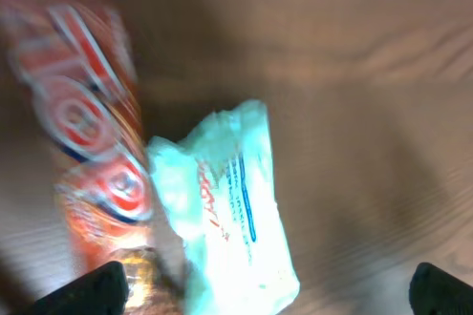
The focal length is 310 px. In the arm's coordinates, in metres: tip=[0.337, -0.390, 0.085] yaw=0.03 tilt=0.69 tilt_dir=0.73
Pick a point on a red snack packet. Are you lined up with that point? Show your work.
Red snack packet: pixel (65, 33)
Spot straight below the gripper: (197, 240)
Error right in the picture: about -0.051 m
Error up in the picture: about 0.087 m
Picture right, in the arm's axes = (cos(yaw), sin(yaw)) = (cos(0.03), sin(0.03)) = (1.000, 0.030)
Picture up, in the arm's axes = (-sin(yaw), cos(yaw)) = (-0.030, 1.000)
Move = error right * picture right + error up * picture up = -0.051 * (1.000, 0.030) + 0.087 * (-0.030, 1.000) = (-0.054, 0.085) m
Goal = tip + move = (0.337, -0.390) + (-0.054, 0.085) = (0.283, -0.305) m
Distance to move = sqrt((-0.054)^2 + 0.085^2) = 0.101 m
Lined up (within 0.02 m)? 0.101 >= 0.02, so no
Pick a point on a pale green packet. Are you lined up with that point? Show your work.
Pale green packet: pixel (211, 171)
Spot straight below the gripper: (197, 240)
Error right in the picture: about 0.004 m
Error up in the picture: about 0.032 m
Picture right, in the arm's axes = (cos(yaw), sin(yaw)) = (cos(0.03), sin(0.03)) = (1.000, 0.030)
Picture up, in the arm's axes = (-sin(yaw), cos(yaw)) = (-0.030, 1.000)
Move = error right * picture right + error up * picture up = 0.004 * (1.000, 0.030) + 0.032 * (-0.030, 1.000) = (0.003, 0.032) m
Goal = tip + move = (0.337, -0.390) + (0.003, 0.032) = (0.340, -0.358) m
Distance to move = sqrt(0.003^2 + 0.032^2) = 0.032 m
Lined up (within 0.02 m)? 0.032 >= 0.02, so no
